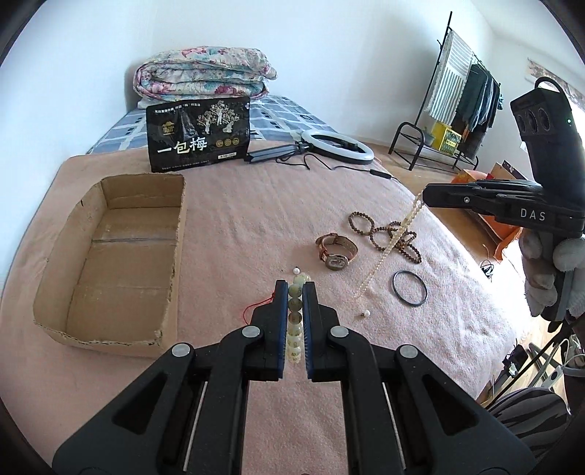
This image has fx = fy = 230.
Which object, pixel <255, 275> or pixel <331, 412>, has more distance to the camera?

Looks like pixel <255, 275>.

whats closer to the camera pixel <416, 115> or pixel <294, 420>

Should be pixel <294, 420>.

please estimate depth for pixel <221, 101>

It's about 405 mm away.

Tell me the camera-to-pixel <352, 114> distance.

Depth: 1829 mm.

